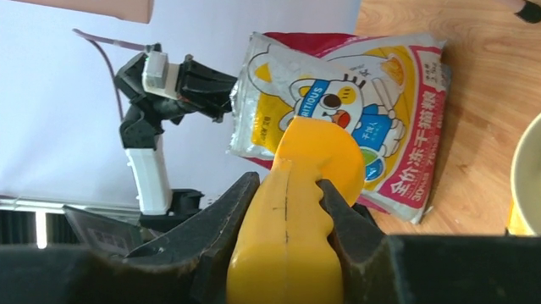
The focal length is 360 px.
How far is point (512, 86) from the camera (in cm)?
41.0
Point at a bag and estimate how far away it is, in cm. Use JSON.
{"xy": [367, 83], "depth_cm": 43.0}
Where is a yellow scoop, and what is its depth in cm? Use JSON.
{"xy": [284, 278], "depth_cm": 7.2}
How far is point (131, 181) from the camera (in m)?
1.052
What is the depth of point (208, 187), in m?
1.109
